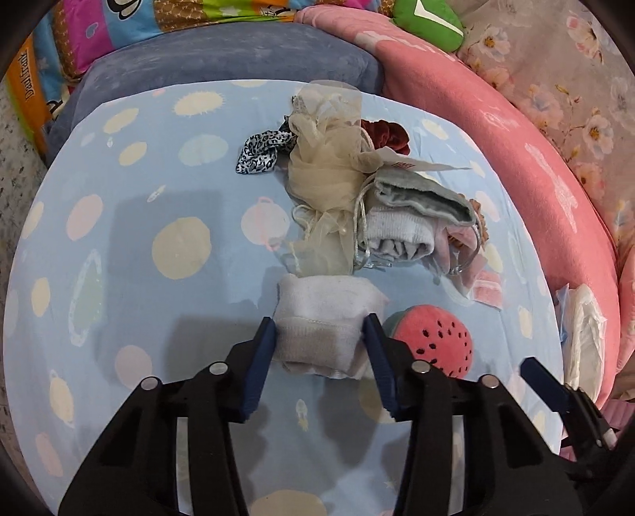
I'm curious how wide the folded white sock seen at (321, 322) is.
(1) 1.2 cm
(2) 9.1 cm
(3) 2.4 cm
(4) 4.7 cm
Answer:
4
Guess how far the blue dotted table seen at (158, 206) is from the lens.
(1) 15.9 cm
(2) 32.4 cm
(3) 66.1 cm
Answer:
1
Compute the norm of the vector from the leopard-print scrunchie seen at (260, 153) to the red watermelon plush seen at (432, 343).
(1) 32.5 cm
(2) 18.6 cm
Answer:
2
